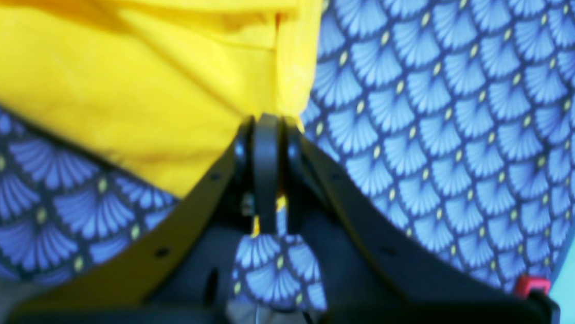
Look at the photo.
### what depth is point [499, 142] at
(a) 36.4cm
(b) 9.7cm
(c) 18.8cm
(c) 18.8cm

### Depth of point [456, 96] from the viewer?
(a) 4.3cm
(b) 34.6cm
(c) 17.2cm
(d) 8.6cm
(c) 17.2cm

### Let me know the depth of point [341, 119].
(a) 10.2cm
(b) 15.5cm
(b) 15.5cm

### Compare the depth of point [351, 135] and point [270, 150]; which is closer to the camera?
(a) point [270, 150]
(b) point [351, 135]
(a) point [270, 150]

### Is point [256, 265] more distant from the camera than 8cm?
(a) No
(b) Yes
(b) Yes

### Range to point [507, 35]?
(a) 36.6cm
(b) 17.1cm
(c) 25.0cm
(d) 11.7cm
(b) 17.1cm

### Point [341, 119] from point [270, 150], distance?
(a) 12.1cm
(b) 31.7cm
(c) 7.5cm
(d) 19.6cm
(c) 7.5cm

